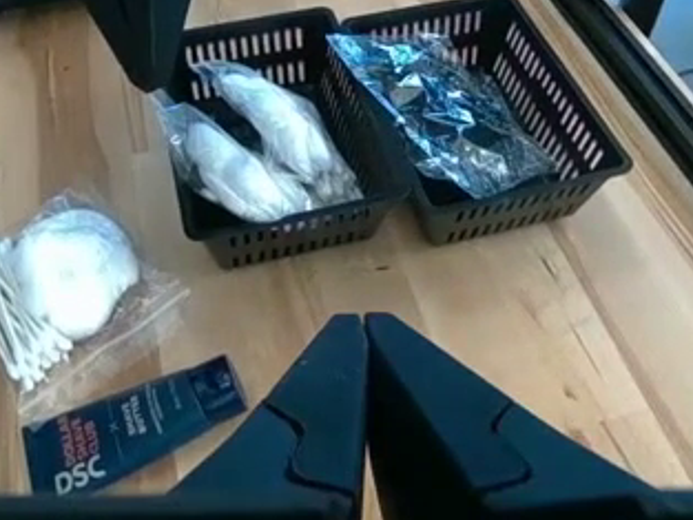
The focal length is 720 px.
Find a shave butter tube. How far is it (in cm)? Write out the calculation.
Pixel: (91, 445)
Edge pixels: (30, 469), (240, 393)
Size in the image = √((240 − 30)² + (469 − 393)²) = 223 px
Physical size ≈ 10.1 cm
Distance = focal length × physical size / size in the image = 720 × 10.1 / 223 = 32.6 cm
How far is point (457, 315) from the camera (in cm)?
37.1
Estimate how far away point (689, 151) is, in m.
0.42
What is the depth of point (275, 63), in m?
0.45
